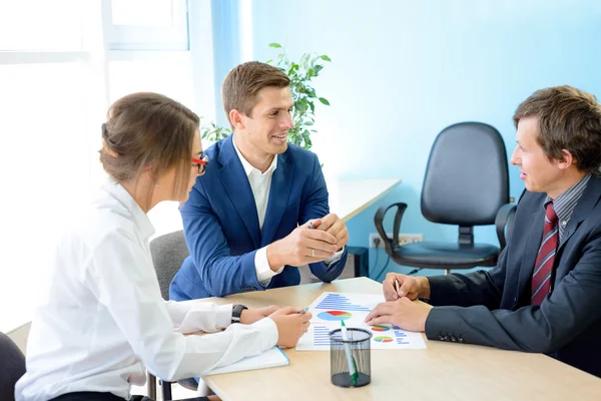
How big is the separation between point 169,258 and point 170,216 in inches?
61.5

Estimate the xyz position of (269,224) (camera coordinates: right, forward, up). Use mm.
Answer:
(-100, 2293, -77)

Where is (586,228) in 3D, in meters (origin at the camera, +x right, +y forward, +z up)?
(0.73, 1.78, -0.07)

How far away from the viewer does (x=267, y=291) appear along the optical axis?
2158 millimetres

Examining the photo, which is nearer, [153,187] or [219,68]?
[153,187]

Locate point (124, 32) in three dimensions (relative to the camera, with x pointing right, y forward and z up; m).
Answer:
(-0.90, 3.55, 0.86)

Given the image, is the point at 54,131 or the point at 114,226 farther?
the point at 54,131

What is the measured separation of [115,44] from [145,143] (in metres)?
2.20

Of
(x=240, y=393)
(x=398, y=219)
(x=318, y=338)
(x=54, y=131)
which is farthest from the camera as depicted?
(x=398, y=219)

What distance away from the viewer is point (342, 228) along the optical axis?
83.3 inches

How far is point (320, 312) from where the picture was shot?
1913 mm

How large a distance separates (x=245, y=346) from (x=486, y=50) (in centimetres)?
314

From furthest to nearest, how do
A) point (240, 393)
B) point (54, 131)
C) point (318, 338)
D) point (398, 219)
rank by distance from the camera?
point (398, 219) > point (54, 131) > point (318, 338) > point (240, 393)

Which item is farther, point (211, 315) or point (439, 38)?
point (439, 38)

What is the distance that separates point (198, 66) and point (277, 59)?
1.92 ft

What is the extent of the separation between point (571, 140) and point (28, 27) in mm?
2186

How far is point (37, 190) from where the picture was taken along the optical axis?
2.91 metres

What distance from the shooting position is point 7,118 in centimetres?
272

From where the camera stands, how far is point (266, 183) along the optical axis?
238 cm

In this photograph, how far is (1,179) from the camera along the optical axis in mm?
2688

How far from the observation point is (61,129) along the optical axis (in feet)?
10.1

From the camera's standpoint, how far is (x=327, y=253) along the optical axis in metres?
2.06

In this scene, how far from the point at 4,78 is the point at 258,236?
1252 millimetres
